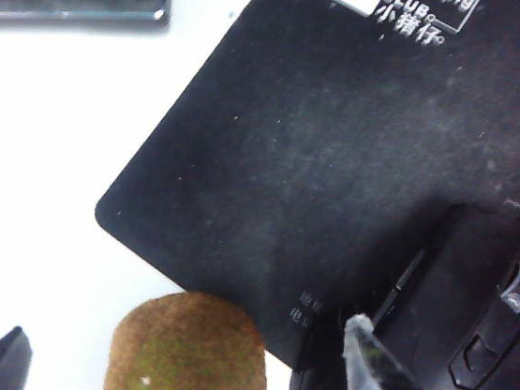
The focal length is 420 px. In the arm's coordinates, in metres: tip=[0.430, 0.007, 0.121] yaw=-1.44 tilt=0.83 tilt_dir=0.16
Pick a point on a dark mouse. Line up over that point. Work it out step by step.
Dark mouse: at (455, 315)
Where the gripper would land: (204, 315)
Error right in the picture ≈ 0.084 m
Error up in the picture ≈ 0.002 m
Picture right, in the arm's axes = (cos(yaw), sin(yaw)) = (cos(-1.44), sin(-1.44)) = (0.130, -0.991)
Picture up, in the arm's axes = (-sin(yaw), cos(yaw)) = (0.991, 0.130)
Move = error right × picture right + error up × picture up = 0.084 × (0.130, -0.991) + 0.002 × (0.991, 0.130) = (0.013, -0.083) m
Target = tip + move = (0.430, 0.007) + (0.013, -0.083) = (0.443, -0.076) m
Length of the move = √(0.013² + (-0.083)²) = 0.084 m
Lined up to begin with (within 0.02 m)? 0.084 ≥ 0.02, so no
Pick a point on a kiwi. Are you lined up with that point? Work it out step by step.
Kiwi: at (185, 342)
Where the gripper would land: (204, 315)
Error right in the picture ≈ -0.006 m
Error up in the picture ≈ -0.007 m
Picture right, in the arm's axes = (cos(yaw), sin(yaw)) = (cos(-1.44), sin(-1.44)) = (0.130, -0.991)
Picture up, in the arm's axes = (-sin(yaw), cos(yaw)) = (0.991, 0.130)
Move = error right × picture right + error up × picture up = -0.006 × (0.130, -0.991) + (-0.007) × (0.991, 0.130) = (-0.008, 0.005) m
Target = tip + move = (0.430, 0.007) + (-0.008, 0.005) = (0.422, 0.012) m
Length of the move = √((-0.008)² + 0.005²) = 0.009 m
Lined up (within 0.02 m)? 0.009 < 0.02, so yes
